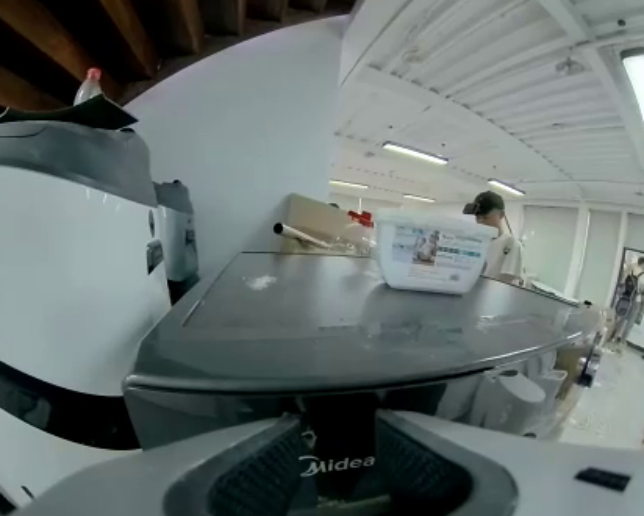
Operator: Work out which of pixel column 316, row 85 and pixel column 407, row 139 is closer to the camera. Return JSON.
Robot: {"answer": "pixel column 316, row 85"}
Operator: More than 1.9 m between the camera and pixel column 525, row 161? Return JSON.
Robot: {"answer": true}
Operator: From the camera, how far is pixel column 210, row 129? In metres, please. No need to be exact. Return JSON.
Robot: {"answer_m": 1.3}
Operator: Roughly how far is pixel column 316, row 85 from pixel column 275, row 336 in the actual scene? In metres, please. No need to be exact. Return JSON.
Robot: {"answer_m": 1.8}
Operator: Say the depth of pixel column 507, row 166. In metres, please. No need to be exact. Return JSON.
Robot: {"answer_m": 3.5}
Operator: Compute the depth of pixel column 252, row 78 in camera coordinates. In metres, please. No need to be exact. Return JSON.
Robot: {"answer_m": 1.3}
Operator: Pixel column 275, row 336: less than 0.07 m from camera? Return JSON.
Robot: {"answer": false}
